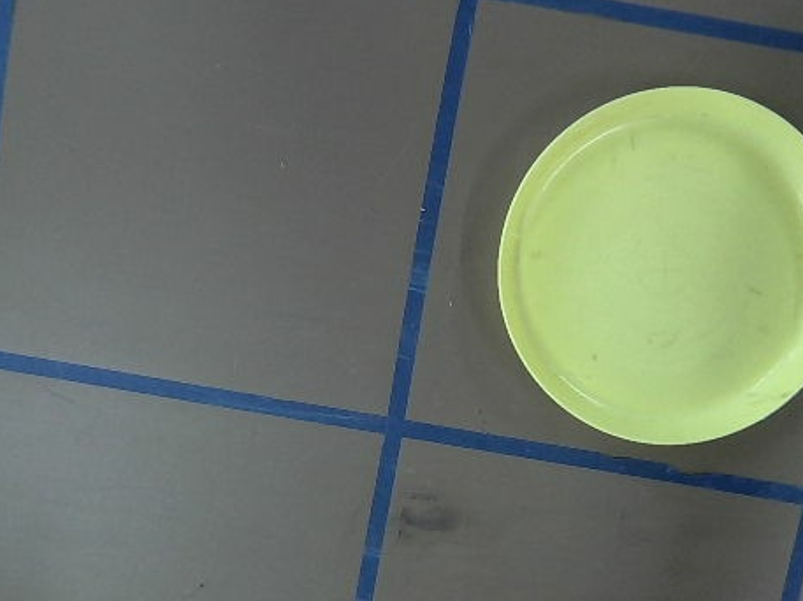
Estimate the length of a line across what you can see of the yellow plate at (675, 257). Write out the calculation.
Real span: about 18.3 cm
Opposite edges: (553, 142), (799, 388)
Span in the image = sqrt((799 - 553)^2 + (388 - 142)^2) = 348 px
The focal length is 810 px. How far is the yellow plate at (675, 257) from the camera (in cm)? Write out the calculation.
Depth = focal length * real span / span in the image = 810 * 18.3 / 348 = 42.6 cm
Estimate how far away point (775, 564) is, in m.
0.453
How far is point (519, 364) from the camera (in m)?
0.443
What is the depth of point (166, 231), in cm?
43.7
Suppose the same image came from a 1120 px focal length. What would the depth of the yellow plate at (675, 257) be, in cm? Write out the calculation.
Depth = focal length * real span / span in the image = 1120 * 18.3 / 348 = 58.9 cm
